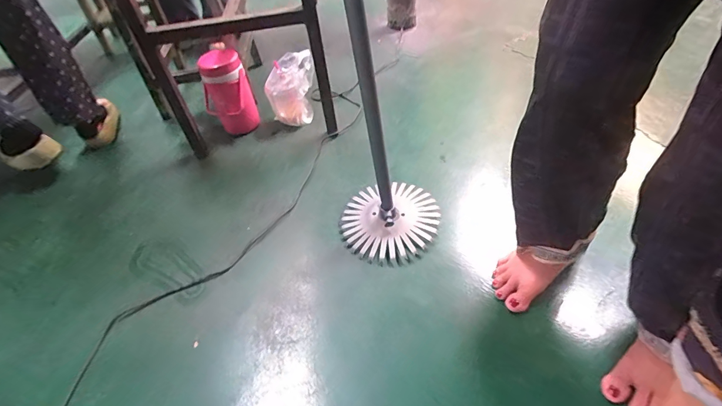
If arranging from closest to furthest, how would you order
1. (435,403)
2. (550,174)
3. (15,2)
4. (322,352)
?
(550,174)
(435,403)
(322,352)
(15,2)

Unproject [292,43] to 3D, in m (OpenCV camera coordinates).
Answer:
(-0.286, -0.659, 1.578)

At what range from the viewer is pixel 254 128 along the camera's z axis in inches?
44.88

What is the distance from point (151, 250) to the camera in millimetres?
819

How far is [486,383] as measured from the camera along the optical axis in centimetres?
57.7

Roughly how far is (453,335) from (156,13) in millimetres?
1505

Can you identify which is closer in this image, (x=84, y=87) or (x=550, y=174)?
(x=550, y=174)

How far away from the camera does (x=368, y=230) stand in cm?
78.1

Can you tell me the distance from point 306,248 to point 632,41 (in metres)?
0.629

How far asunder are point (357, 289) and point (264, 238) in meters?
0.239

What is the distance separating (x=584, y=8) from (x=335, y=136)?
0.739 metres

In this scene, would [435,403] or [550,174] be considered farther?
[435,403]

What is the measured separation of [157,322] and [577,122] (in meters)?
0.740

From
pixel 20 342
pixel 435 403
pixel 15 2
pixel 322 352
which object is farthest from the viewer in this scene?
pixel 15 2

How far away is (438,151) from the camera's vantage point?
0.988m

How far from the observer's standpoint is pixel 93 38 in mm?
1713

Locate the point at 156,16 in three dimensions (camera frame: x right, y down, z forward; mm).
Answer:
(-760, -691, 1414)

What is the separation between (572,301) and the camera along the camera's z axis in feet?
2.116

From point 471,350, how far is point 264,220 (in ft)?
1.642

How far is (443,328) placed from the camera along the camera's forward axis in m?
0.640

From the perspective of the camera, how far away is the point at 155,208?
0.903m

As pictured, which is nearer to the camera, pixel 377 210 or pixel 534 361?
pixel 534 361

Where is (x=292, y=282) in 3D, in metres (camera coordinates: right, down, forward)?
(-0.133, 0.155, 0.742)
